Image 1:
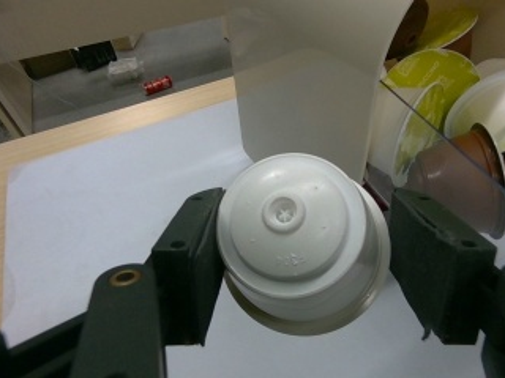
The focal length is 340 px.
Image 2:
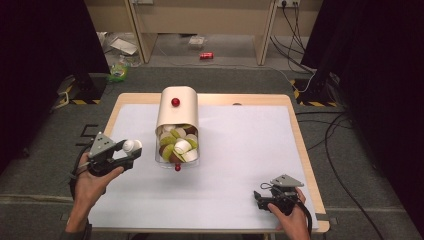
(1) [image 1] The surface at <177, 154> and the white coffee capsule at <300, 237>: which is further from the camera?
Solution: The surface at <177, 154>.
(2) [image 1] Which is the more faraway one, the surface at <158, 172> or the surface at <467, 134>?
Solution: The surface at <158, 172>.
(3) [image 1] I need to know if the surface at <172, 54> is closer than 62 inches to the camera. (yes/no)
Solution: No.
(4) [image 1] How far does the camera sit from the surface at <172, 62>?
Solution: Approx. 81.0 inches.
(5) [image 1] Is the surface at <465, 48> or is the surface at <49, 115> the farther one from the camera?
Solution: The surface at <49, 115>.
